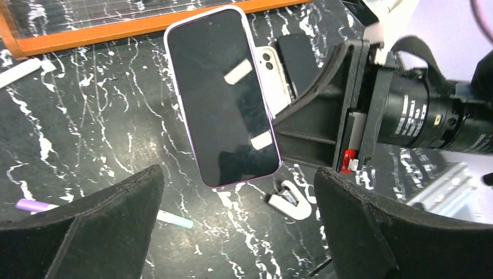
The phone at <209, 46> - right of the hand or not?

no

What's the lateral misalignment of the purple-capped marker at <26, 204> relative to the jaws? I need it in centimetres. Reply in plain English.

Relative to the jaws, the side-to-side position of the purple-capped marker at <26, 204> is 25.4 centimetres to the left.

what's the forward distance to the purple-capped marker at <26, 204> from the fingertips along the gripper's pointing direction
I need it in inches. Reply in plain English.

Looking down the gripper's axis, the fingertips are behind the purple-capped marker at <26, 204> by 1.9 inches.

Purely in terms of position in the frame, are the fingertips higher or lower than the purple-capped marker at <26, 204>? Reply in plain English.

In the frame, the fingertips appear higher than the purple-capped marker at <26, 204>.

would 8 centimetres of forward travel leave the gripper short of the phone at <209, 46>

yes

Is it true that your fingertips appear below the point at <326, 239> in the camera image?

No.

